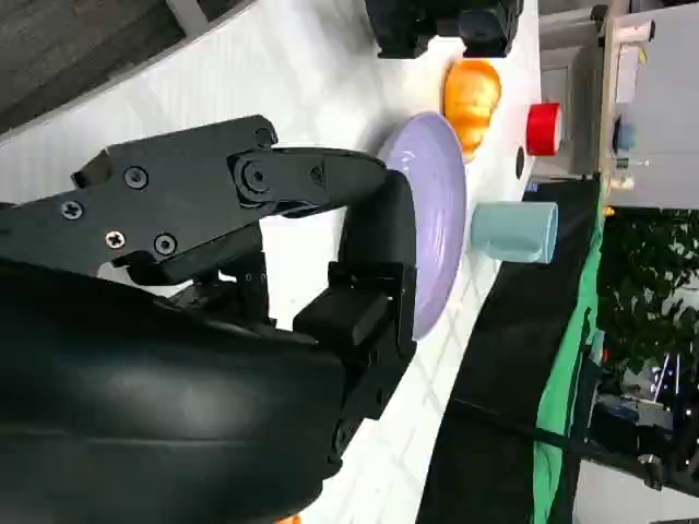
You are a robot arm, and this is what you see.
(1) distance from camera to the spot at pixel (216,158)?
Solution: It's 0.080 m away.
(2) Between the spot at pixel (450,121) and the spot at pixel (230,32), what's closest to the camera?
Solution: The spot at pixel (230,32) sits closer.
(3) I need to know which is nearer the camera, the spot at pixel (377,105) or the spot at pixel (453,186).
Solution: The spot at pixel (377,105).
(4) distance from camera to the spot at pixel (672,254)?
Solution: 3.916 m.
